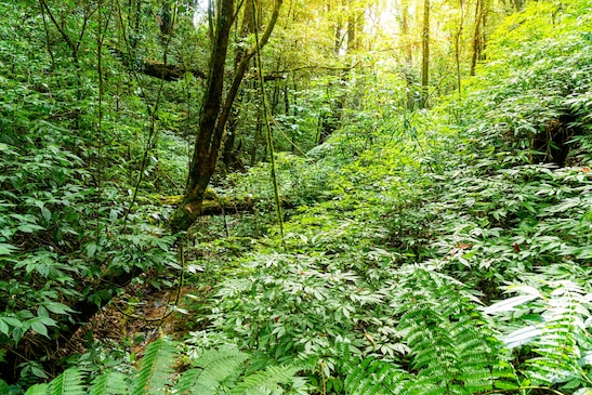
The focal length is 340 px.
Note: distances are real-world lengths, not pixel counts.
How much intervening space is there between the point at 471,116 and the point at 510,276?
3461 mm

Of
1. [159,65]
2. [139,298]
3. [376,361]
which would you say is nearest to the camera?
[376,361]

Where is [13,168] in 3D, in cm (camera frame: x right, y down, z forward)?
(-215, -22, 251)

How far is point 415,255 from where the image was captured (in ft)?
10.3

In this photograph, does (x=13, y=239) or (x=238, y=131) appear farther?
(x=238, y=131)

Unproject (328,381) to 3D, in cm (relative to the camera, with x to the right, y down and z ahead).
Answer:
(17, 99, 188)

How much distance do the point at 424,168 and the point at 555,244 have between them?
2224 millimetres

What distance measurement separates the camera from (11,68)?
145 inches

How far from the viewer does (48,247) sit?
2777mm

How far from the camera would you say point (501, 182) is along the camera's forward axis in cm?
318

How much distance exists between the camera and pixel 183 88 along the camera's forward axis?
16.4ft

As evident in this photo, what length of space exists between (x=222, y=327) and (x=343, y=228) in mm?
1484

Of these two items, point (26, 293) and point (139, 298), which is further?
point (139, 298)

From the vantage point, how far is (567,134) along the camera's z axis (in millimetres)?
3748

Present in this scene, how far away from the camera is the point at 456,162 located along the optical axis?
422 cm

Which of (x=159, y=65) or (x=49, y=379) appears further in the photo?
(x=159, y=65)

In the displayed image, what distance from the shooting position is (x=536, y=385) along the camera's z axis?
1154mm

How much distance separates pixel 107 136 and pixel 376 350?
331 centimetres

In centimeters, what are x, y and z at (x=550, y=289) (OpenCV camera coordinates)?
(133, 48, 184)

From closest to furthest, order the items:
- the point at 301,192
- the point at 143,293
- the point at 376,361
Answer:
the point at 376,361
the point at 143,293
the point at 301,192

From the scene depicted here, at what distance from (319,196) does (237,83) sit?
2.31 meters

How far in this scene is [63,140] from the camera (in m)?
3.05

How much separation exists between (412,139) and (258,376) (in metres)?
4.20
